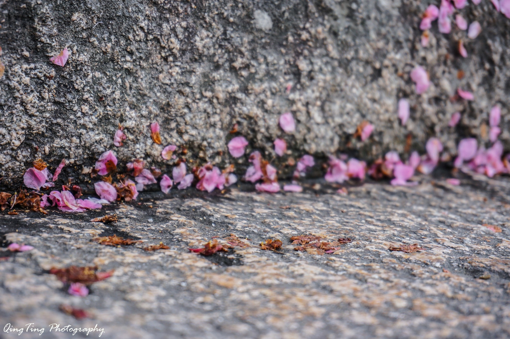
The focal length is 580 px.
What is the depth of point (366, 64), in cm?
62.1
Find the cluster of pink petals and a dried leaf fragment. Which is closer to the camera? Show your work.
Cluster of pink petals: pixel (71, 202), depth ≈ 45.9 cm
Dried leaf fragment: pixel (80, 274), depth ≈ 33.8 cm
Compare the depths: 33.8 < 45.9
Closer to the camera: dried leaf fragment
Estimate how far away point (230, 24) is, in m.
0.534
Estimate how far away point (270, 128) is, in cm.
56.6
